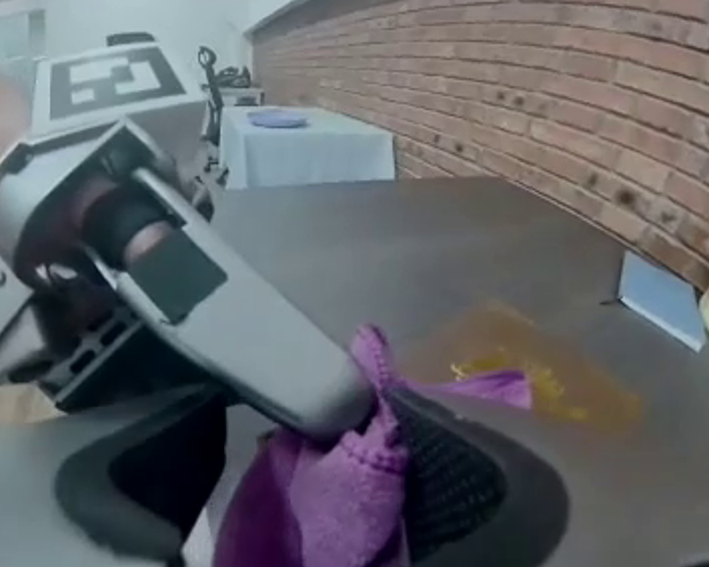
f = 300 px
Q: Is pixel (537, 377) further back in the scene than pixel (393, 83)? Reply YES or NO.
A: NO
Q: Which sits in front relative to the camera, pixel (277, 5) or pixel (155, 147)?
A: pixel (155, 147)
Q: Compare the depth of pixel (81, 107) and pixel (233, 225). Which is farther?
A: pixel (233, 225)
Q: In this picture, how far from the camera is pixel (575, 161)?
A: ~23.7 in
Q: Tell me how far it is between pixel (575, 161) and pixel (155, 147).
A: ~32.1 in
